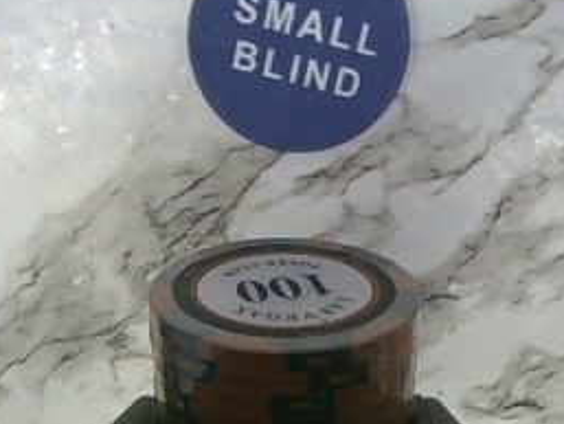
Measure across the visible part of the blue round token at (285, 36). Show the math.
Actual span ~ 4.7 cm
Edges: (189, 36), (409, 36)
Span in pixels = 409 - 189 = 220 px
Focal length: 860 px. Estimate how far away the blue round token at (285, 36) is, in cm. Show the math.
Depth = focal length * actual span / span in pixels = 860 * 4.7 / 220 = 18.4 cm
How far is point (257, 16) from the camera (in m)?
0.184
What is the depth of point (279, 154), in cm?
19.7
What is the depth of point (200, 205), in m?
0.201
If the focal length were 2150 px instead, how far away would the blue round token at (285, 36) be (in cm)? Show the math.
Depth = focal length * actual span / span in pixels = 2150 * 4.7 / 220 = 45.9 cm
